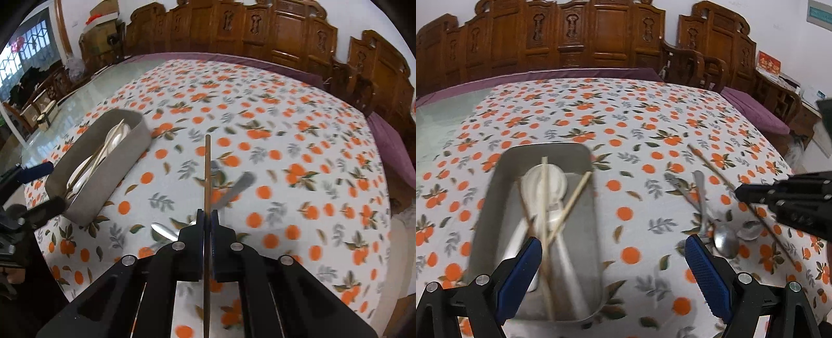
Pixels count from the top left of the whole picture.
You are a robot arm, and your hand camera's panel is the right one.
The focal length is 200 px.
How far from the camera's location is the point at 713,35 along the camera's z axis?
3.660 feet

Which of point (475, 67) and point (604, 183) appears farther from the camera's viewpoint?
point (475, 67)

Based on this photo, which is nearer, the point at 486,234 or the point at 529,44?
the point at 486,234

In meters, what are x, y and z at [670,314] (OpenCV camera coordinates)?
(0.049, 0.146, 0.159)

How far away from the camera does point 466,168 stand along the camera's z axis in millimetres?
271

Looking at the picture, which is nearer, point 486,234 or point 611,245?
point 486,234

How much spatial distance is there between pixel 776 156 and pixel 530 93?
71.2 centimetres

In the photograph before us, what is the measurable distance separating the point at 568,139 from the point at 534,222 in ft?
0.62

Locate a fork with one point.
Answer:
(702, 197)

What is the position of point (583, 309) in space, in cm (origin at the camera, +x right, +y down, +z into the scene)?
(-3.7, 13.1, 15.2)

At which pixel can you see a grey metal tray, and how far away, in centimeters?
(487, 223), 17.1 centimeters

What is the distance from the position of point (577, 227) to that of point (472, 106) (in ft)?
1.72

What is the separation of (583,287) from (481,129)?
397mm

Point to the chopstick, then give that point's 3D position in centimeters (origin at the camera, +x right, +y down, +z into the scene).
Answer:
(711,168), at (16.1, -0.4, 34.1)

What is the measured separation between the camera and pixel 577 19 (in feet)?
3.25

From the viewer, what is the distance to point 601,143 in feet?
1.16

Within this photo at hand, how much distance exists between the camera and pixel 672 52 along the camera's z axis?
959 millimetres

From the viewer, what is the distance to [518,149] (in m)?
0.24

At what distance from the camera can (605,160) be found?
0.32 metres

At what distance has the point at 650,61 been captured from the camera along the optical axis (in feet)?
3.89
